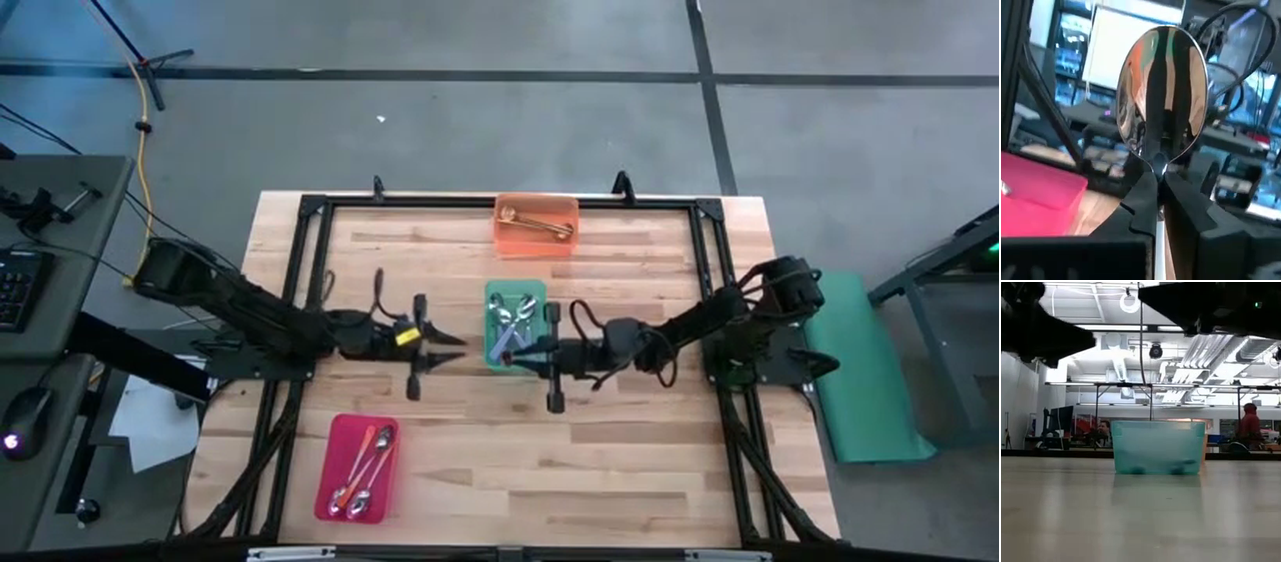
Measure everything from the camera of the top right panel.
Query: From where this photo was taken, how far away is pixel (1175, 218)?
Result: 0.08 meters
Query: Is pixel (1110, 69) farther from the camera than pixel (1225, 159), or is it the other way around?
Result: Pixel (1110, 69)
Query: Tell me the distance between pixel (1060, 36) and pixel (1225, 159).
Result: 3.40 meters
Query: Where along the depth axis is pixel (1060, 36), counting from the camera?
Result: 3.19 meters
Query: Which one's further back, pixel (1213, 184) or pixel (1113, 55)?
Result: Pixel (1113, 55)
